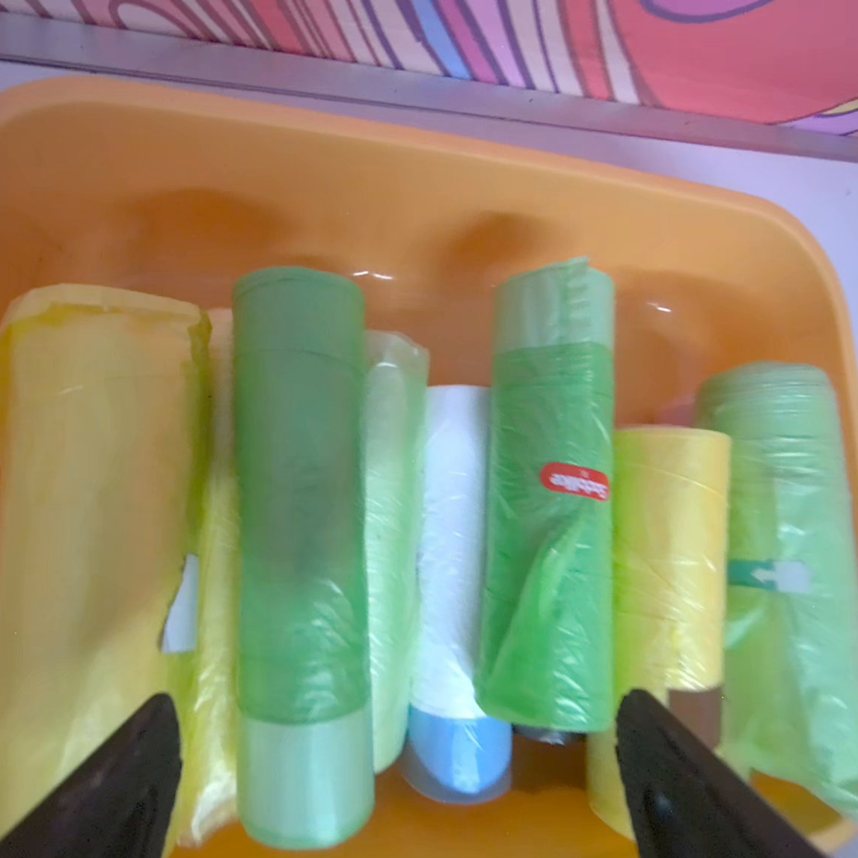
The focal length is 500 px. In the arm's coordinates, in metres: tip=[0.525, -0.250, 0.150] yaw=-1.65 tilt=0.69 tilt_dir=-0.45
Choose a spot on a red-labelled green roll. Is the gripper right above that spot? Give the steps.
Red-labelled green roll: at (549, 583)
Where the gripper would land: (344, 665)
Offset right in the image ≈ 0.067 m
Offset up in the image ≈ 0.019 m
Image right, in the arm's axes = (cos(yaw), sin(yaw)) = (cos(-1.65), sin(-1.65)) = (-0.079, -0.997)
Image up, in the arm's axes = (-sin(yaw), cos(yaw)) = (0.997, -0.079)
Move = offset right * image right + offset up * image up = 0.067 * (-0.079, -0.997) + 0.019 * (0.997, -0.079) = (0.014, -0.068) m
Goal = tip + move = (0.525, -0.250) + (0.014, -0.068) = (0.539, -0.318) m
Distance to move = sqrt(0.014^2 + (-0.068)^2) = 0.069 m
Lined up (within 0.02 m)? 0.069 >= 0.02, so no
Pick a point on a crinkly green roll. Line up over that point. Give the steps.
Crinkly green roll: at (791, 583)
Where the gripper would land: (344, 665)
Offset right in the image ≈ 0.162 m
Offset up in the image ≈ 0.017 m
Image right, in the arm's axes = (cos(yaw), sin(yaw)) = (cos(-1.65), sin(-1.65)) = (-0.079, -0.997)
Image up, in the arm's axes = (-sin(yaw), cos(yaw)) = (0.997, -0.079)
Move = offset right * image right + offset up * image up = 0.162 * (-0.079, -0.997) + 0.017 * (0.997, -0.079) = (0.004, -0.163) m
Goal = tip + move = (0.525, -0.250) + (0.004, -0.163) = (0.529, -0.413) m
Distance to move = sqrt(0.004^2 + (-0.163)^2) = 0.163 m
Lined up before the move (within 0.02 m)? 0.163 >= 0.02, so no
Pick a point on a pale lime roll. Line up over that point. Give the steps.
Pale lime roll: at (394, 544)
Where the gripper would land: (344, 665)
Offset right in the image ≈ 0.025 m
Offset up in the image ≈ 0.030 m
Image right, in the arm's axes = (cos(yaw), sin(yaw)) = (cos(-1.65), sin(-1.65)) = (-0.079, -0.997)
Image up, in the arm's axes = (-sin(yaw), cos(yaw)) = (0.997, -0.079)
Move = offset right * image right + offset up * image up = 0.025 * (-0.079, -0.997) + 0.030 * (0.997, -0.079) = (0.028, -0.027) m
Goal = tip + move = (0.525, -0.250) + (0.028, -0.027) = (0.553, -0.277) m
Distance to move = sqrt(0.028^2 + (-0.027)^2) = 0.039 m
Lined up before the move (within 0.02 m)? 0.039 >= 0.02, so no
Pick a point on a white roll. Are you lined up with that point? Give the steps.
White roll: at (452, 544)
Where the gripper would land: (344, 665)
Offset right in the image ≈ 0.049 m
Offset up in the image ≈ 0.030 m
Image right, in the arm's axes = (cos(yaw), sin(yaw)) = (cos(-1.65), sin(-1.65)) = (-0.079, -0.997)
Image up, in the arm's axes = (-sin(yaw), cos(yaw)) = (0.997, -0.079)
Move = offset right * image right + offset up * image up = 0.049 * (-0.079, -0.997) + 0.030 * (0.997, -0.079) = (0.026, -0.051) m
Goal = tip + move = (0.525, -0.250) + (0.026, -0.051) = (0.551, -0.301) m
Distance to move = sqrt(0.026^2 + (-0.051)^2) = 0.057 m
Lined up (within 0.02 m)? 0.057 >= 0.02, so no
